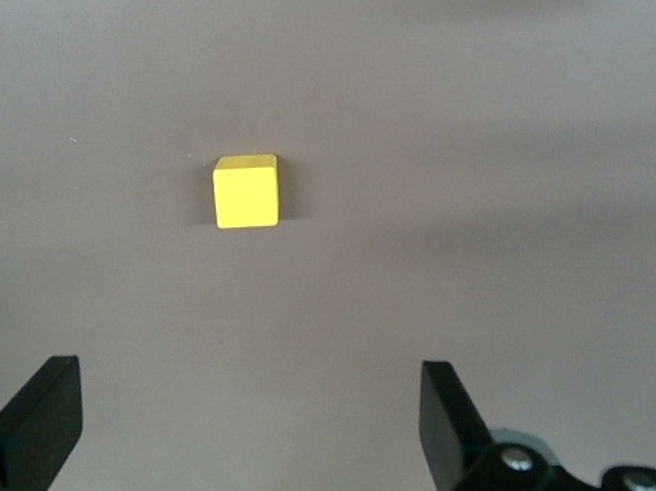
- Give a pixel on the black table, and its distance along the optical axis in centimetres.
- not visible
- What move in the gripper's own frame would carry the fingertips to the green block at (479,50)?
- no green block visible
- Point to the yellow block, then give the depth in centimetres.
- (244,190), 46.3 cm
